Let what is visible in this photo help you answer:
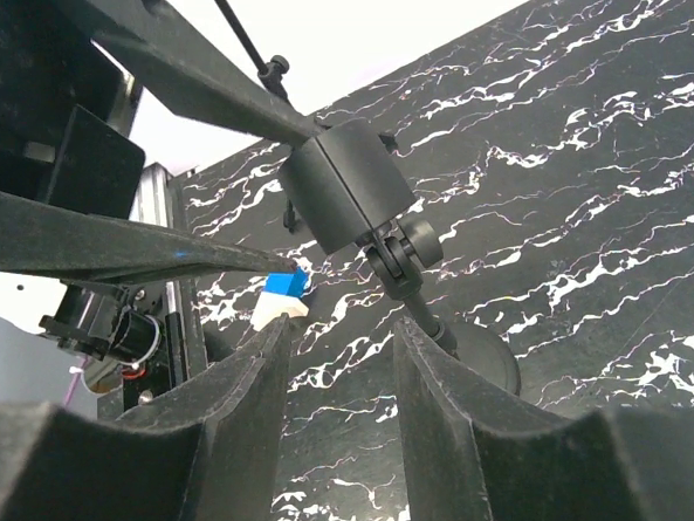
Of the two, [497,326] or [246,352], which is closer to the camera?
[246,352]

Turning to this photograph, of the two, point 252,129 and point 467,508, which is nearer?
point 467,508

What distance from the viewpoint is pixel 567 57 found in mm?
569

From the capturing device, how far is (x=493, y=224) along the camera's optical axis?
0.501 metres

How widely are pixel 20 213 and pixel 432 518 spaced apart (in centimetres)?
12.4

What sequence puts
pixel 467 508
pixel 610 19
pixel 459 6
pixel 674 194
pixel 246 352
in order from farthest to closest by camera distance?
pixel 459 6 > pixel 610 19 > pixel 674 194 > pixel 246 352 > pixel 467 508

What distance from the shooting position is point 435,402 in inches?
3.22

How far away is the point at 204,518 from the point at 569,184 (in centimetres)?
51.3

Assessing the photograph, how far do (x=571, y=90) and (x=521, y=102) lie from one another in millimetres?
57

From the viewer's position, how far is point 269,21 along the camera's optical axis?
60.9cm

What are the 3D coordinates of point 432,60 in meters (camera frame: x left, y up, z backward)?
(-0.120, 0.281, -0.647)

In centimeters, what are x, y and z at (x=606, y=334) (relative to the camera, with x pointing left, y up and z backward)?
(-23.5, -6.7, -41.2)

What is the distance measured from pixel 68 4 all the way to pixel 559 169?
0.490 metres

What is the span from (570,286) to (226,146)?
0.528m

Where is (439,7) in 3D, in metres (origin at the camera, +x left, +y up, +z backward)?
(-0.133, 0.365, -0.662)

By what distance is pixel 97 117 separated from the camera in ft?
0.527

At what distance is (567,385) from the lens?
0.404 m

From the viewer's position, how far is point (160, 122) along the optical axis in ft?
2.253

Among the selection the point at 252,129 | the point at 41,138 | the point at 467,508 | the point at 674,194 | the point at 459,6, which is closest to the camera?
the point at 467,508

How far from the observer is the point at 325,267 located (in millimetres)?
548

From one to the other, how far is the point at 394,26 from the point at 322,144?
58.8cm

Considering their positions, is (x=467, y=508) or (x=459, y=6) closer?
(x=467, y=508)

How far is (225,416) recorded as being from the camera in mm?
71
